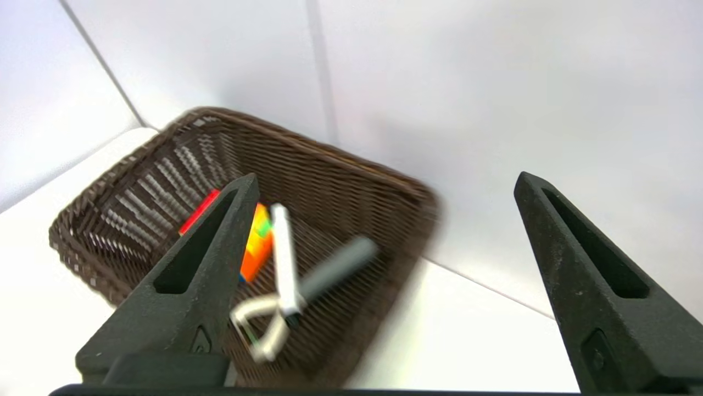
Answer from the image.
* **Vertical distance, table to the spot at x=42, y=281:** 0.0 cm
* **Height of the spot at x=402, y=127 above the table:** 15.4 cm
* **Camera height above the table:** 32.5 cm
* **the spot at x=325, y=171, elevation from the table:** 9.4 cm
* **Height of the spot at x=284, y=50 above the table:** 19.4 cm
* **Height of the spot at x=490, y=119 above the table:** 18.4 cm
